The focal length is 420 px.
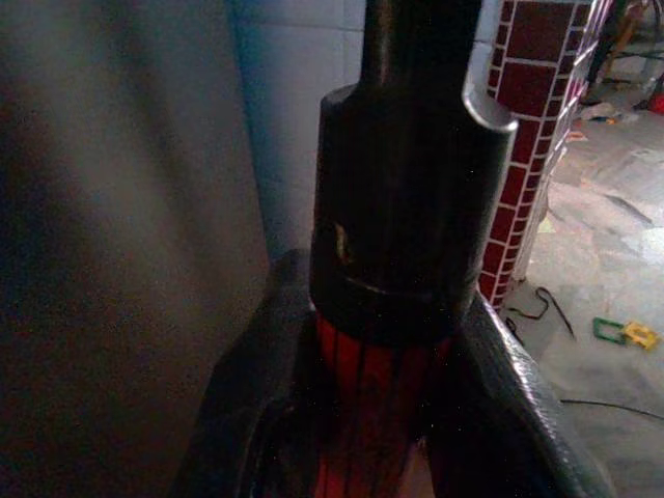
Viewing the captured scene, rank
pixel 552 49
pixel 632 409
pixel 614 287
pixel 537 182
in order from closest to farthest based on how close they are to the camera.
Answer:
1. pixel 552 49
2. pixel 537 182
3. pixel 632 409
4. pixel 614 287

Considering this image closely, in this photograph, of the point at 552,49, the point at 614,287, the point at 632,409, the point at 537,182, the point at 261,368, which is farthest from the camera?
the point at 614,287

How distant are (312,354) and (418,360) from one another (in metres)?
0.016

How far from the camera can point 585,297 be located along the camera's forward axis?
1.119m

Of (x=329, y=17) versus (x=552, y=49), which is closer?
(x=552, y=49)

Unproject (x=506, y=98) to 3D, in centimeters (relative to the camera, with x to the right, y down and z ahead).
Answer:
(16.5, -14.6, 40.6)

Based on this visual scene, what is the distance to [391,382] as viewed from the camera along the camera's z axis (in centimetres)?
6.3

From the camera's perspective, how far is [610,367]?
940 millimetres

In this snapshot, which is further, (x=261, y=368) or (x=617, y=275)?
(x=617, y=275)

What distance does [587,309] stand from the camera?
42.55 inches

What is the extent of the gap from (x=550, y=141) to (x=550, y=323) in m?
0.764

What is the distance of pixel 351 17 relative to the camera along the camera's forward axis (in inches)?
18.54

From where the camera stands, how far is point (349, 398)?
67 millimetres

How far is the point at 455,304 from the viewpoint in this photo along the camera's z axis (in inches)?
2.38

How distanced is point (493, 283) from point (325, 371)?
1.636 feet

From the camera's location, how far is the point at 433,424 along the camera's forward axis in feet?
0.232

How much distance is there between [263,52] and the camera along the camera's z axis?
572 mm

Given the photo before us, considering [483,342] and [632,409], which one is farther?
[632,409]

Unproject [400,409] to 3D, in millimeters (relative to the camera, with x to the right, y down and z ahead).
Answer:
(10, 25, 67)

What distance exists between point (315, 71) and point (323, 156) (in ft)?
1.711

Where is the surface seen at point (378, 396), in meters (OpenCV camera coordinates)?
(0.007, 0.023, 0.065)

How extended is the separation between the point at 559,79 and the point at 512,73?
41 millimetres

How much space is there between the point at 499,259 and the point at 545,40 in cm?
23.7
